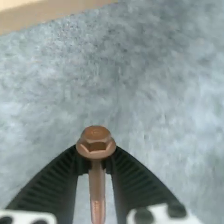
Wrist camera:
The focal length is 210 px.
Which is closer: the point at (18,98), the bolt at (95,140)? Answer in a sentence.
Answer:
Out of the point at (18,98) and the bolt at (95,140), closest to the camera is the bolt at (95,140).
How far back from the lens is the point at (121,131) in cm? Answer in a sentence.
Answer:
In this image, the depth of the point at (121,131) is roughly 19.3 centimetres.
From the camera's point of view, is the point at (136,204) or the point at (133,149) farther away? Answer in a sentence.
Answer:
Of the point at (133,149) and the point at (136,204), the more remote from the camera is the point at (133,149).
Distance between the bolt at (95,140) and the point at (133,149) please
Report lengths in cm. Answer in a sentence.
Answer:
The direct distance between the bolt at (95,140) and the point at (133,149) works out to 9.6 centimetres.
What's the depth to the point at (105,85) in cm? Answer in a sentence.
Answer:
Along the camera's viewing axis, the point at (105,85) is 17.8 centimetres out.
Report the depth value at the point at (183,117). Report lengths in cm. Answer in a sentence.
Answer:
The image puts the point at (183,117) at a depth of 19.8 centimetres.
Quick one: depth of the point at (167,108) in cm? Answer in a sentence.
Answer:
The point at (167,108) sits 19.3 centimetres from the camera.
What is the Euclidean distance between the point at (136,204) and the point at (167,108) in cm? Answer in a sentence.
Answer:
The real-world distance between the point at (136,204) and the point at (167,108) is approximately 12.6 centimetres.
